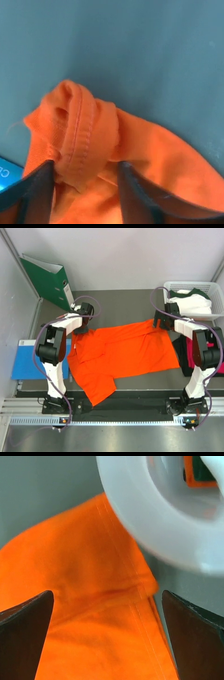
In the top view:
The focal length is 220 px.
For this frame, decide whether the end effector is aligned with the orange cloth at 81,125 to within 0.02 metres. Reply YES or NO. NO
